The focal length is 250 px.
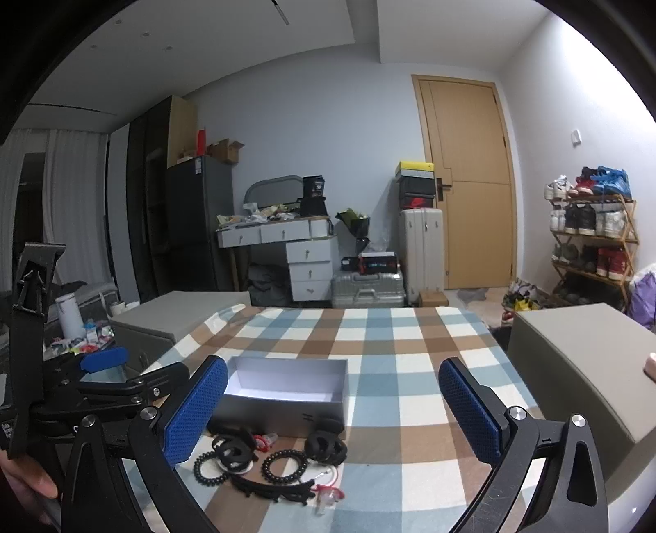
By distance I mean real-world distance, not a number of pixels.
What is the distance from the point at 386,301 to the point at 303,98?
6.747 ft

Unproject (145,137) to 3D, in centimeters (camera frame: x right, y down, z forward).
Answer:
(-207.1, -161.1, 183.0)

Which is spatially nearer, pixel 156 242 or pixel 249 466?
pixel 249 466

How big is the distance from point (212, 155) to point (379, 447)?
267.3cm

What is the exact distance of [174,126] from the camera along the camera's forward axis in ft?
5.97

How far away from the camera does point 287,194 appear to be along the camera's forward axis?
7.112ft

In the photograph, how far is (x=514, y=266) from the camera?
6.648 ft

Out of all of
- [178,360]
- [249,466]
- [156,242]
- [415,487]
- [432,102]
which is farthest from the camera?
[156,242]

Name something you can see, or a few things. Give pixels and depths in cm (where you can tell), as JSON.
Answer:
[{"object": "open grey box", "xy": [287, 389], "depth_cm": 36.9}, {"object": "beaded ring", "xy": [284, 464]}]

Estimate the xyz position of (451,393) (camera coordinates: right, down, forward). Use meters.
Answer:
(0.050, 0.047, 0.094)

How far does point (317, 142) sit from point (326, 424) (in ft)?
7.67

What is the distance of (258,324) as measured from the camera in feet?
2.16

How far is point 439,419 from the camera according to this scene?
0.28 metres

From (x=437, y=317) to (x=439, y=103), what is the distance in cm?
226.1

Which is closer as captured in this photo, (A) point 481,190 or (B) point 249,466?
(B) point 249,466

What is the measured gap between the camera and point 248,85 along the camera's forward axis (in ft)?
6.47

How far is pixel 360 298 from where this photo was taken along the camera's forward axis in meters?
1.62

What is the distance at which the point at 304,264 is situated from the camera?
190.4 cm
